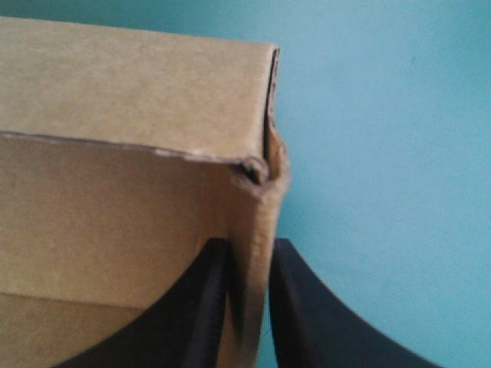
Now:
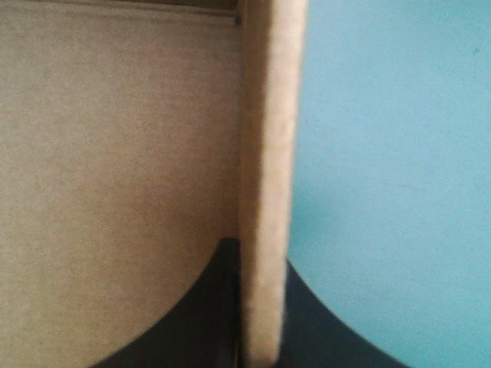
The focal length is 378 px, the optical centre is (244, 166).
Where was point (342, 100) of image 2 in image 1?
[322, 92]
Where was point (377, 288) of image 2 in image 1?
[348, 221]
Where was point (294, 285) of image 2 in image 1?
on the gripper
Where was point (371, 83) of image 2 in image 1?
[342, 82]
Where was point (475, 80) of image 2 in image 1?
[412, 79]
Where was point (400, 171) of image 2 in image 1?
[362, 139]
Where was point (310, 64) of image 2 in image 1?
[301, 69]
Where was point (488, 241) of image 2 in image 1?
[427, 190]
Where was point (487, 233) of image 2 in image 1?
[426, 184]
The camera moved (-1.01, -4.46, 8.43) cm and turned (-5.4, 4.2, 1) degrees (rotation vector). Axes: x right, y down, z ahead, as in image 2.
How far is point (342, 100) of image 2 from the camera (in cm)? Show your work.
In image 1: (322, 92)
Lens distortion: small
Corrected for the turn = (322, 92) rotated by (5.4, -4.2, -1) degrees = (293, 54)
Parallax in x = 293 - 342 = -49 px
Pixels from centre = 293 - 244 = 49 px
Depth = (focal length · move right - pixels from centre · move ahead) / parallax = (378 · (-1.01) - 49 · 8.43) / (-49) = (-381.78 - 413.07) / (-49) = -794.85 / (-49) = 16.2 cm
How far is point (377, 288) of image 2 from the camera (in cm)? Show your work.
In image 1: (348, 221)
Lens distortion: small
Corrected for the turn = (348, 221) rotated by (5.4, -4.2, -1) degrees = (319, 183)
Parallax in y = 183 - 288 = -105 px
Pixels from centre = 183 - 166 = 17 px
Depth = (focal length · move down - pixels from centre · move ahead) / parallax = (378 · (-4.46) - 17 · 8.43) / (-105) = (-1685.88 - 143.31) / (-105) = -1829.19 / (-105) = 17.4 cm
